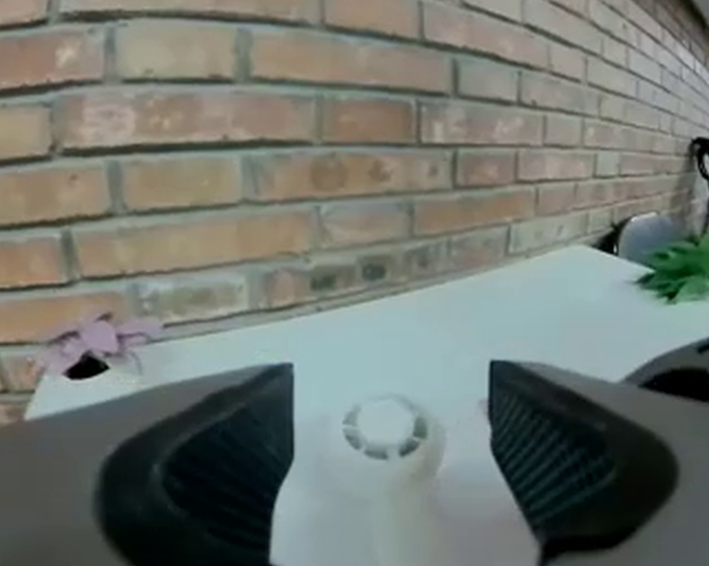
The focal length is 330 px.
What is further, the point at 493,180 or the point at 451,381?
the point at 493,180

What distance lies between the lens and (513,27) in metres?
0.326

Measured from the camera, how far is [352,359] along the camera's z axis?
0.315 meters

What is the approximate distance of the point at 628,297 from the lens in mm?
369

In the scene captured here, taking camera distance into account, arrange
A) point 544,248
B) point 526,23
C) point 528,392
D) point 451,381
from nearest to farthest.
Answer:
point 528,392 < point 451,381 < point 526,23 < point 544,248

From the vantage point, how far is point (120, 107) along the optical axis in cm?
22.8

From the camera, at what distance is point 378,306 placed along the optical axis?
0.398 metres

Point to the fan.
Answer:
(385, 432)

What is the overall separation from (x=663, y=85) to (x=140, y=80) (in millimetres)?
1082

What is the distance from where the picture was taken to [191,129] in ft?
0.846

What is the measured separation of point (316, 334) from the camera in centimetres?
34.9

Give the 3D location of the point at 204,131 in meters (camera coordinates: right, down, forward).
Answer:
(-0.137, -0.129, 0.263)

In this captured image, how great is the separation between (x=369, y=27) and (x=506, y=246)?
36.7 cm

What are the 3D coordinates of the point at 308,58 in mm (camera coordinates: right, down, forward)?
(-49, -209, 266)

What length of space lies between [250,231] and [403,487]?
25.1 cm

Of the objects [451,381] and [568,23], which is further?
[568,23]

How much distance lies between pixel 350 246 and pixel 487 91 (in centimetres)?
26.6

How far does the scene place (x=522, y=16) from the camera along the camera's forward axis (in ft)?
1.059
